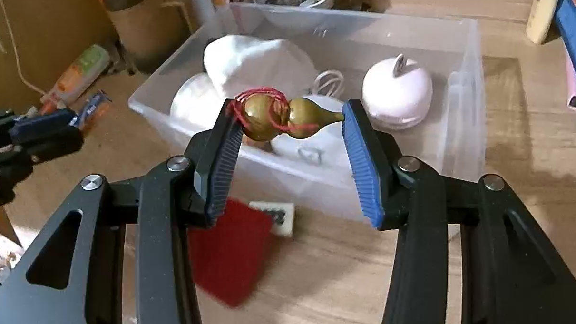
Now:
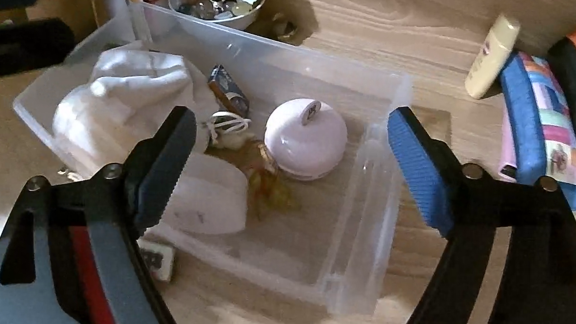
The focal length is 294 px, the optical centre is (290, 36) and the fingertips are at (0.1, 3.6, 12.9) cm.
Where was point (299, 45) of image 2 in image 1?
[379, 14]
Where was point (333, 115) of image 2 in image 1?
[418, 68]
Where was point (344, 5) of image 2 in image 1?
out of view
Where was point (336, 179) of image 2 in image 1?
[429, 125]
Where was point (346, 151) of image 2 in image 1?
[433, 100]
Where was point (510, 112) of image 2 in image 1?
[568, 46]
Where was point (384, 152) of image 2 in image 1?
[466, 92]
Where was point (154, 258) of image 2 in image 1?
[277, 215]
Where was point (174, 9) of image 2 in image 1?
[262, 4]
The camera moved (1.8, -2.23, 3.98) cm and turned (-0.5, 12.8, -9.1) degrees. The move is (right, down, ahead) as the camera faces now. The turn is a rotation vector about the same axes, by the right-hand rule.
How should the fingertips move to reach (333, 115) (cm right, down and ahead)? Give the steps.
Match in image 1: (418, 68)
Lens distortion: small
With the camera's turn undone = (418, 68) rotated by (0.5, -12.8, 9.1) degrees = (340, 77)
Disparity in y = 77 - 115 = -38 px
Pixels from centre = 77 - 36 = 41 px
Depth = (focal length * move down - pixels from centre * move ahead) / disparity = (294 * (-2.23) - 41 * 3.98) / (-38) = (-655.62 - 163.18) / (-38) = -818.8 / (-38) = 21.5 cm
Right of the camera: about 3.3 cm
Down from the camera: about 6.0 cm
Offset = (right, down, depth) - fingertips = (3.3, 6.0, 21.5) - (0.1, 3.6, 12.9) = (3.2, 2.4, 8.6) cm
Between the fingers? no
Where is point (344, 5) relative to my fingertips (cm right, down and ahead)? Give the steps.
Match in image 1: out of view, so can't triangulate
Estimated depth: about 34.0 cm
Right of the camera = (x - centre x) * depth / focal length = (344 - 290) * 34.0 / 294 = 6.2 cm
Down from the camera = (y - centre y) * depth / focal length = (5 - 36) * 34.0 / 294 = -3.6 cm
Offset = (right, down, depth) - fingertips = (6.2, -3.6, 34.0) - (0.1, 3.6, 12.9) = (6.1, -7.2, 21.1) cm
Between the fingers? no
